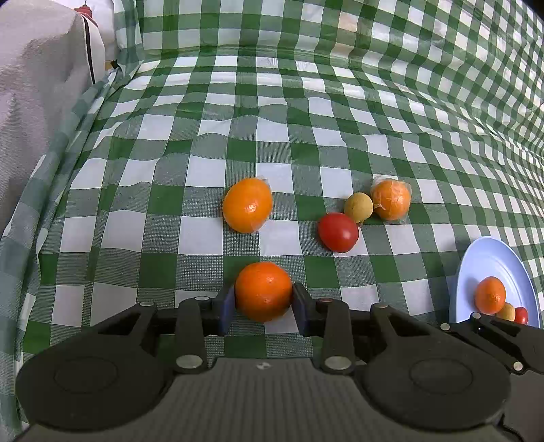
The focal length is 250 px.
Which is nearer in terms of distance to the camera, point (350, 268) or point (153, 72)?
point (350, 268)

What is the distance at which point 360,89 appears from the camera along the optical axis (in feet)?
1.064

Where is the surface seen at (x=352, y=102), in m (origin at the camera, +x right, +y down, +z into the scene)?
(0.121, -0.172, 0.305)

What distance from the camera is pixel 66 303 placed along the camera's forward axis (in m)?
0.140

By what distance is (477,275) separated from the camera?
200 mm

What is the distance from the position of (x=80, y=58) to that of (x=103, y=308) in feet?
0.943

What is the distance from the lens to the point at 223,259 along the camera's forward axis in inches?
7.22

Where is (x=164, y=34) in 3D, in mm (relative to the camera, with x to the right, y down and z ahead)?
(-155, -297, 283)

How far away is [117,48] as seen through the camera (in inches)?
9.70

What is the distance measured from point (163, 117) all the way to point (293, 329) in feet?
0.776

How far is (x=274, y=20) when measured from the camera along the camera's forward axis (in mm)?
293

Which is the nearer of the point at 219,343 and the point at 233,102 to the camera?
the point at 219,343

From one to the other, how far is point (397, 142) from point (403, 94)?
0.492 ft

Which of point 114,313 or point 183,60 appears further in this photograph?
point 183,60

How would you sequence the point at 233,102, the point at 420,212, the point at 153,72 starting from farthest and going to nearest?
1. the point at 153,72
2. the point at 233,102
3. the point at 420,212

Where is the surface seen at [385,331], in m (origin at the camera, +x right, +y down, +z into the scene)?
(0.039, 0.034, 0.071)

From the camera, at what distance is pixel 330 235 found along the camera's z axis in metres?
0.192

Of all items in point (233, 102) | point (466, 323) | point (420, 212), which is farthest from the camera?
point (233, 102)

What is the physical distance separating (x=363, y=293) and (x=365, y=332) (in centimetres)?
10.8

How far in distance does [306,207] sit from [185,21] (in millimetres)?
337

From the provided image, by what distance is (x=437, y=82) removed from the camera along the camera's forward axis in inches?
14.35

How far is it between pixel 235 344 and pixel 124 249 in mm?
106

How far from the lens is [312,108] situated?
0.282 metres
